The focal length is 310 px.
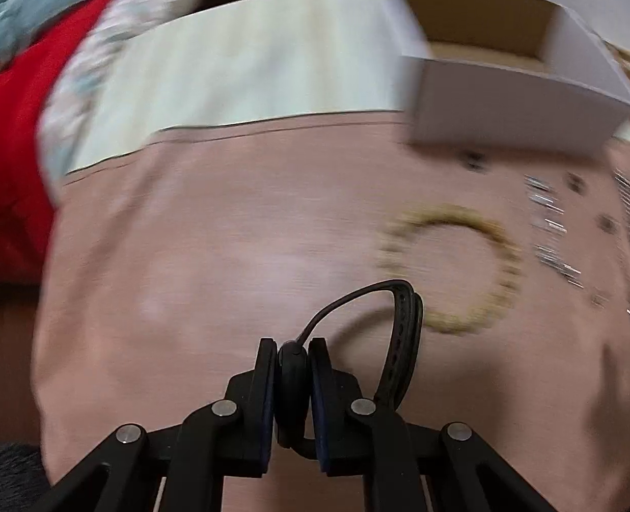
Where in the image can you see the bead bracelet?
[450, 271]

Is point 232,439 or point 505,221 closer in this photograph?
point 232,439

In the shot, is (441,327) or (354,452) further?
(441,327)

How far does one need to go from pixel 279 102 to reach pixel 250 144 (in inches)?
1.56

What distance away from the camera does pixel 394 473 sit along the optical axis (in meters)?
0.052

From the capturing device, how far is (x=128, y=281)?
172 mm

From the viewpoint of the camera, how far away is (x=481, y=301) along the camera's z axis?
5.80 inches

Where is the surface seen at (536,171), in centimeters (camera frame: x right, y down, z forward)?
(14.7, -5.6, 16.3)

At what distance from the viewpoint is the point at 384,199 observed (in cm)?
16.9

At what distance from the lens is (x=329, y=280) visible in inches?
6.29

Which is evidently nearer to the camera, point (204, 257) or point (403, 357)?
point (403, 357)

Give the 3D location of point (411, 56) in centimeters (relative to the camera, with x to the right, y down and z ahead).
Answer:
(4.9, -9.8, 12.6)

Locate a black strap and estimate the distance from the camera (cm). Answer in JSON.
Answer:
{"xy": [402, 343], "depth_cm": 10.8}

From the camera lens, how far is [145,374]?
154mm

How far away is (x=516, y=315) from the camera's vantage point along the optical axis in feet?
0.466

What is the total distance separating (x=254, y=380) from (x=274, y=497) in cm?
9.7

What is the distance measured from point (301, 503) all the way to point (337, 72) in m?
0.276

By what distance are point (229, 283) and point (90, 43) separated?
1.204 ft

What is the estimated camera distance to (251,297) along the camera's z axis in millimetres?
162

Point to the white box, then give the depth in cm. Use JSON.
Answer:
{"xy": [517, 88], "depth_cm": 13.3}

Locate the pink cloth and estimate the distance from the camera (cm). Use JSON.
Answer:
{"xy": [211, 250], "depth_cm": 17.2}
